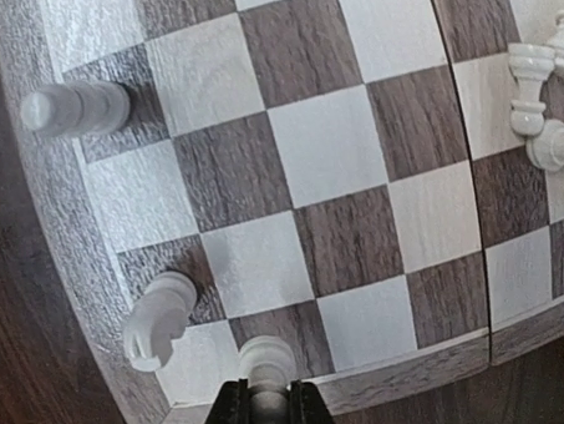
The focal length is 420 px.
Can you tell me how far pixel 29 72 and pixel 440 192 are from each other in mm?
139

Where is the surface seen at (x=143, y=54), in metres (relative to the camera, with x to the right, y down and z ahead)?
(-0.041, -0.047, 0.116)

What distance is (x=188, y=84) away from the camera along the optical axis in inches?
4.65

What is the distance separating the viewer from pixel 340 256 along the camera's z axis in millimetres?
131

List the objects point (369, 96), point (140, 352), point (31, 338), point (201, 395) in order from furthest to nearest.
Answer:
point (31, 338)
point (201, 395)
point (369, 96)
point (140, 352)

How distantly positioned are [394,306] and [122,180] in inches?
3.79

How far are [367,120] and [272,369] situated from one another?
74mm

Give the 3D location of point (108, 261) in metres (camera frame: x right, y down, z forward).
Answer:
(-0.057, 0.017, 0.131)

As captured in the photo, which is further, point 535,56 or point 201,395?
point 201,395

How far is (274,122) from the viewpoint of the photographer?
0.397ft

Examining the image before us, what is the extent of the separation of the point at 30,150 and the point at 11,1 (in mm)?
53

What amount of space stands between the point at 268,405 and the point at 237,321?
0.05m

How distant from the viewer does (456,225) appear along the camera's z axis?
5.07 inches

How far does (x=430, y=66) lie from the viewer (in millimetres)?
117

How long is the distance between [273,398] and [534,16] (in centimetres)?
13.8

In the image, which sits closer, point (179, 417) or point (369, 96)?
point (369, 96)

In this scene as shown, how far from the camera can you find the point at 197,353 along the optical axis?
0.14 metres

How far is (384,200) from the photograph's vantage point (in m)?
0.13

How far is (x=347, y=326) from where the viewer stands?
5.38 inches

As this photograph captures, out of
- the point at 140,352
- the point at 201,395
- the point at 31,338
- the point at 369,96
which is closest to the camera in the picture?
the point at 140,352

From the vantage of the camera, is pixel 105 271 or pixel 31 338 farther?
pixel 31 338

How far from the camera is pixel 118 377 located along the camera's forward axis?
143 mm

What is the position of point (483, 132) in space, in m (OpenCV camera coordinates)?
(0.064, -0.024, 0.122)
